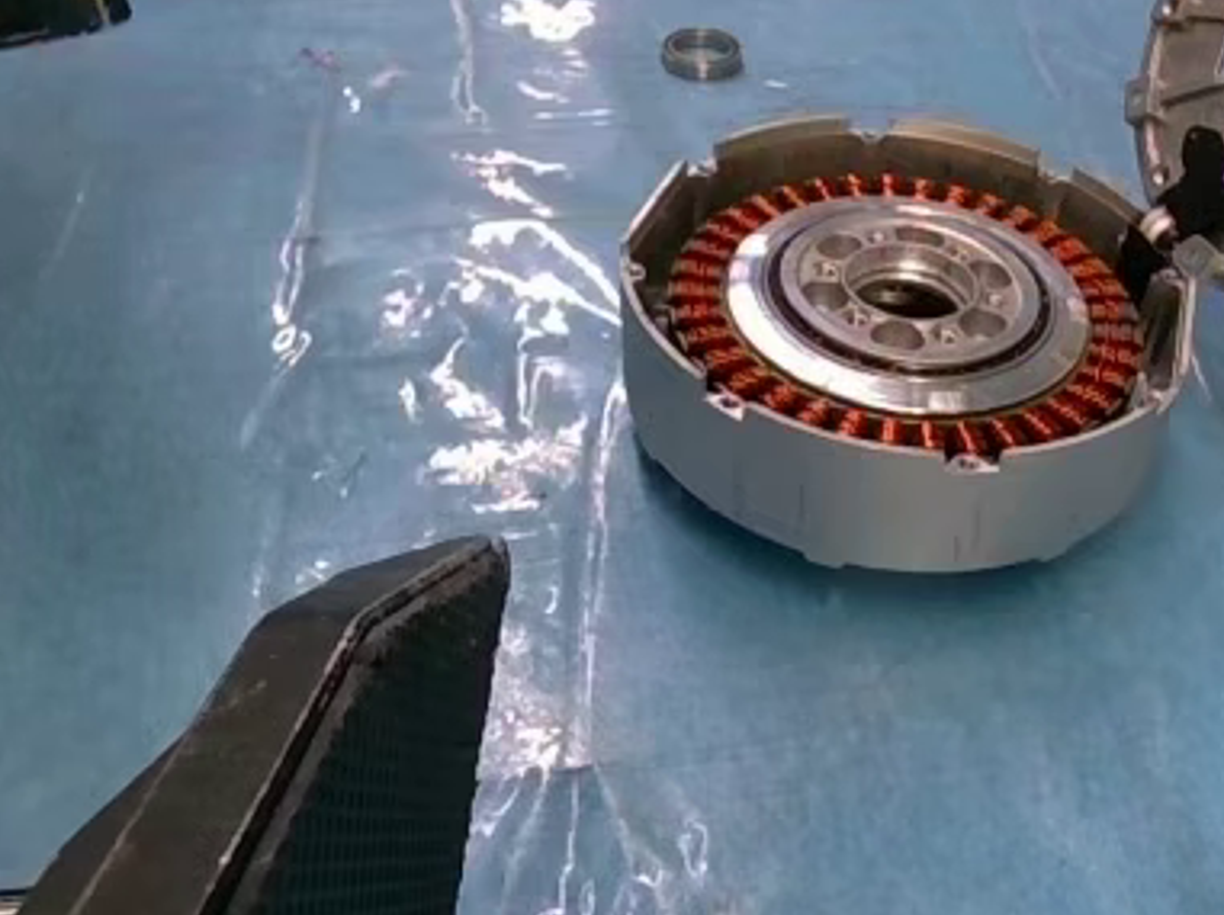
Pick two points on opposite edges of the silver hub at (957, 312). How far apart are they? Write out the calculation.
True size ~ 5.8 cm
Edge pixels: (726, 293), (1087, 323)
Size in pixels = sqrt((1087 - 726)**2 + (323 - 293)**2) = 362 px
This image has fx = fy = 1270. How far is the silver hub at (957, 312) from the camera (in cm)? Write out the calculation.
Depth = focal length * true size / size in pixels = 1270 * 5.8 / 362 = 20.3 cm
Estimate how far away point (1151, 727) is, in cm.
18.2
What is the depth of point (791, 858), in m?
0.163
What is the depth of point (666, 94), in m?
0.302
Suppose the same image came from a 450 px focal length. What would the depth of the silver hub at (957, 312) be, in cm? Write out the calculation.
Depth = focal length * true size / size in pixels = 450 * 5.8 / 362 = 7.2 cm
